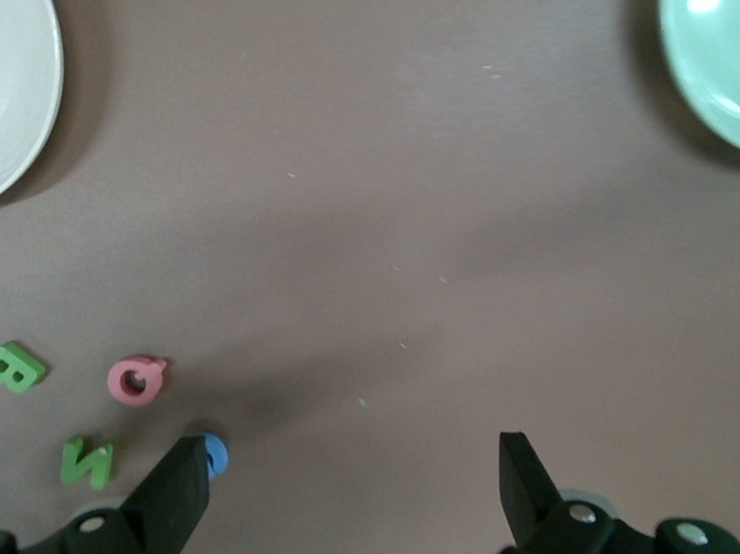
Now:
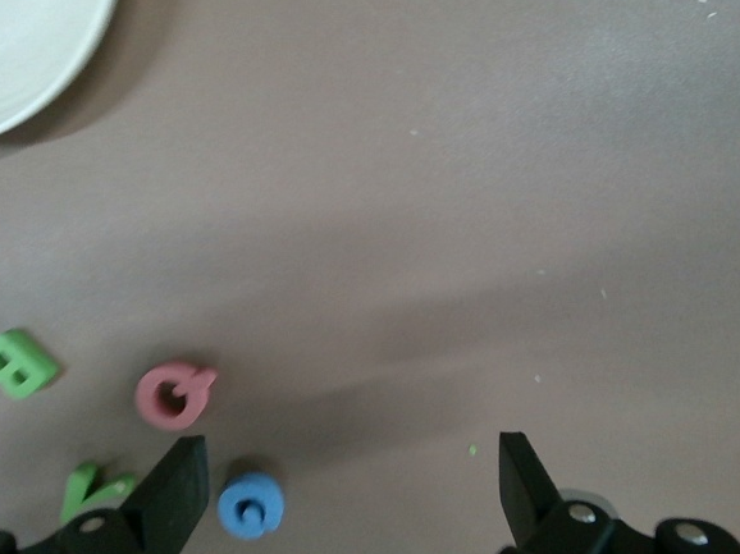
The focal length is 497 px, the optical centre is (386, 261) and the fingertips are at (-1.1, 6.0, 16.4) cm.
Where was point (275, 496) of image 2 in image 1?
[220, 447]
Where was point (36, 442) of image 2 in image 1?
[35, 424]
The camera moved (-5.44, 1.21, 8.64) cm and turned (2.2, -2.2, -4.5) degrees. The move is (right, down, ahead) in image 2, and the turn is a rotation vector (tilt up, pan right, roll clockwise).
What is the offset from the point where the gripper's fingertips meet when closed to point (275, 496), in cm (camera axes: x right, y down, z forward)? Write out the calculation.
In image 1: (220, 447)
Lens distortion: small
Corrected for the turn = (220, 447) rotated by (-2.2, 2.2, 4.5) degrees = (224, 454)
Shift in x = 224 - 275 = -51 px
Pixels from centre = 224 - 386 = -162 px
Depth = (focal length * move right - pixels from centre * move ahead) / shift = (497 * (-5.44) - (-162) * 8.64) / (-51) = (-2703.68 - (-1399.68)) / (-51) = -1304 / (-51) = 25.6 cm
Right of the camera = (x - centre x) * depth / focal length = (275 - 386) * 25.6 / 497 = -5.7 cm
Down from the camera = (y - centre y) * depth / focal length = (496 - 261) * 25.6 / 497 = 12.1 cm
Offset = (right, down, depth) - fingertips = (-5.7, 12.1, 25.6) - (-1.1, 6.0, 16.4) = (-4.6, 6.1, 9.2) cm
Between the fingers? no
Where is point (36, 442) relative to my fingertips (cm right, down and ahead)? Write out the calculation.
In image 1: (35, 424)
Lens distortion: small
Corrected for the turn = (35, 424) rotated by (-2.2, 2.2, 4.5) degrees = (47, 414)
Shift in y = 414 - 442 = -28 px
Pixels from centre = 414 - 261 = 153 px
Depth = (focal length * move down - pixels from centre * move ahead) / shift = (497 * 1.21 - 153 * 8.64) / (-28) = (601.37 - 1321.92) / (-28) = -720.55 / (-28) = 25.7 cm
Right of the camera ≈ -18.3 cm
Down from the camera ≈ 9.5 cm
Offset = (right, down, depth) - fingertips = (-18.3, 9.5, 25.7) - (-1.1, 6.0, 16.4) = (-17.2, 3.5, 9.3) cm
Between the fingers? no
